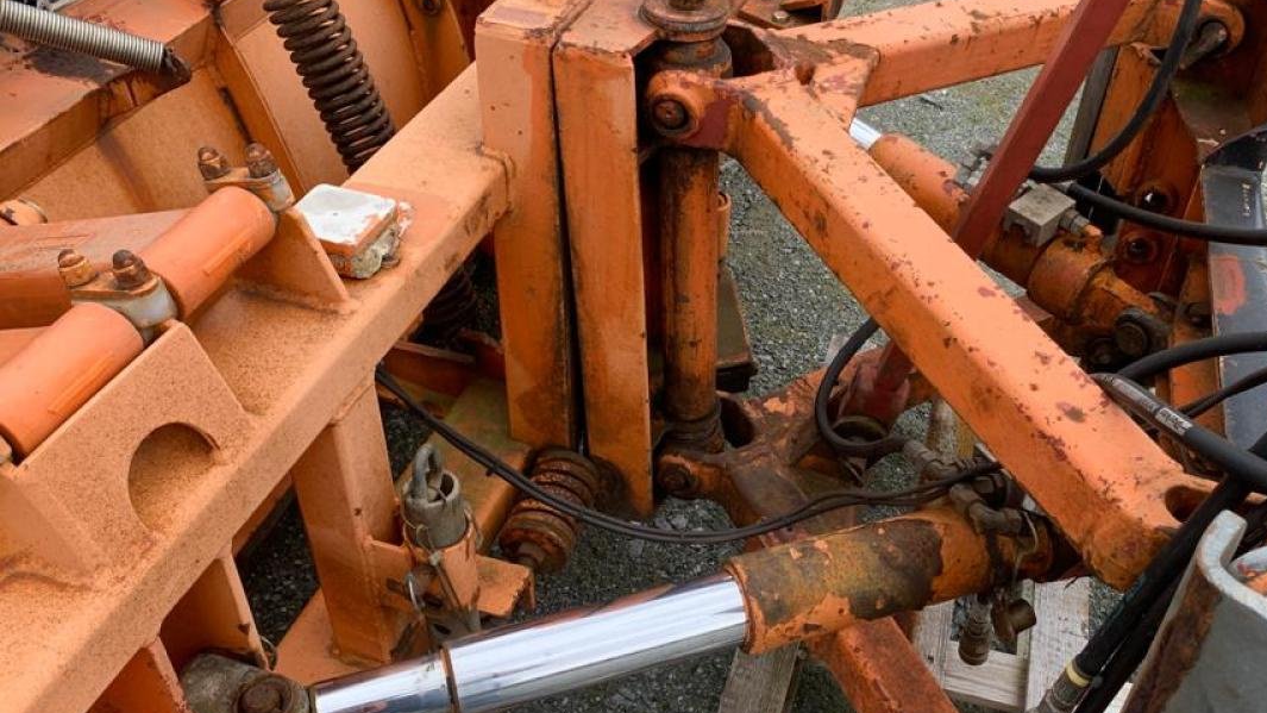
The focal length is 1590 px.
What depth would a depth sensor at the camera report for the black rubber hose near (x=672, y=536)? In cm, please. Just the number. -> 184
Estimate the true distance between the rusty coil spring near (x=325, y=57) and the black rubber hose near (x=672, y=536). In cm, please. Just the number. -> 67
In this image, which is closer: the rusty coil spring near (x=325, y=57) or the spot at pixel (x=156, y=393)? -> spot at pixel (x=156, y=393)
